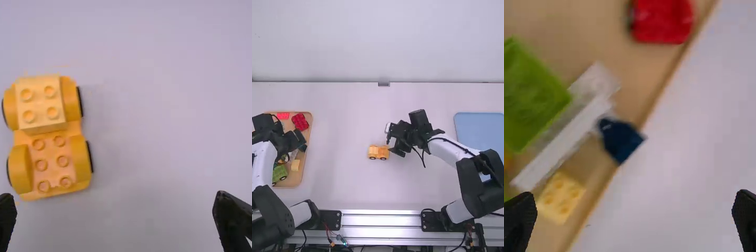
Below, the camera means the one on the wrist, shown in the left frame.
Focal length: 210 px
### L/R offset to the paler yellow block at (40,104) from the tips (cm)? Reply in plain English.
Looks like 5.2 centimetres left.

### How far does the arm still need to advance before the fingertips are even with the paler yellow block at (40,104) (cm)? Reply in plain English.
Around 6.7 centimetres to go.

